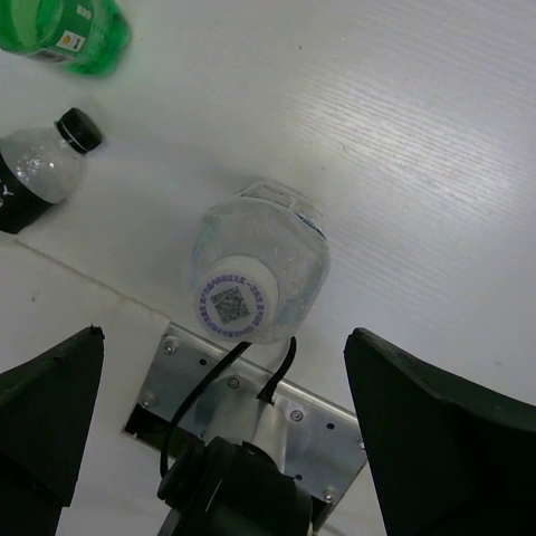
With the black-labelled bottle at (28, 172) as reference, select right or left: where is the white-capped bottle at (259, 262) in the image?
[a] right [b] left
=> [a] right
If the green bottle at (83, 36) were picked up and set down at the white-capped bottle at (259, 262), which way would it have moved across the image: left or right?
[a] right [b] left
=> [a] right
If the gripper moves 400 mm forward, will its fingertips overshoot the black-labelled bottle at (28, 172)?
[a] Yes [b] No
=> [a] Yes
Which direction, right or left, would a robot push the coded white cap at (237, 295) to get it to the black-labelled bottle at (28, 172)?
[a] left [b] right
=> [a] left
quick one: in the image, would the white-capped bottle at (259, 262) go down or up to get to the green bottle at (83, 36)?
[a] up [b] down
=> [a] up
Moving the black-labelled bottle at (28, 172) so it sits at the coded white cap at (237, 295): farther from the camera, or closer to the camera?
[a] farther [b] closer
=> [b] closer
Compared with the coded white cap at (237, 295), is the black-labelled bottle at (28, 172) down or up in the picture?
[a] down [b] up
=> [b] up
What depth direction, closer to the camera or farther from it, takes the black-labelled bottle at (28, 172) to the white-capped bottle at (259, 262)?
[a] closer [b] farther
=> [a] closer
